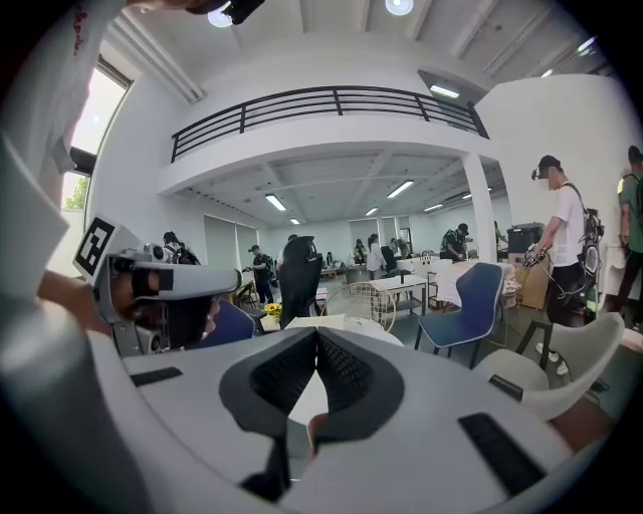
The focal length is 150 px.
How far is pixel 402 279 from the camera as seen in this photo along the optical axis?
178.2 cm

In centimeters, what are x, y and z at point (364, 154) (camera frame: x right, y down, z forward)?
(77.0, -176.4, 232.7)

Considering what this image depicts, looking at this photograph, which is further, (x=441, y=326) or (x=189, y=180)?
(x=189, y=180)

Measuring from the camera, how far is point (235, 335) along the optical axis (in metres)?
0.78

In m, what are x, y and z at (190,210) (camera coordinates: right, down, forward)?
(-2.797, -0.950, 2.610)

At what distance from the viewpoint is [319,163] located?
8.341 ft

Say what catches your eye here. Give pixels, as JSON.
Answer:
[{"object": "white tabletop", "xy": [314, 398]}]

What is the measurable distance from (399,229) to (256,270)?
4.95 meters

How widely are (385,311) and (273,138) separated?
2708 mm

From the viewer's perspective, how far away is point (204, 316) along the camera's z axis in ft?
0.44

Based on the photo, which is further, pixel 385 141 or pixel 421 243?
pixel 421 243

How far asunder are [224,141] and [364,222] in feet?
15.00

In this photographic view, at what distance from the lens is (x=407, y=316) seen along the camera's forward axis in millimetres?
1944

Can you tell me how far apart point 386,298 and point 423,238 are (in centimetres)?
462.8

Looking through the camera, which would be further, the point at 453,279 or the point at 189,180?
the point at 189,180

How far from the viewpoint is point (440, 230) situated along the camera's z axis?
192.99 inches

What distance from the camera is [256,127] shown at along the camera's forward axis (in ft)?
6.11

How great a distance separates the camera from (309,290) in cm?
115.6
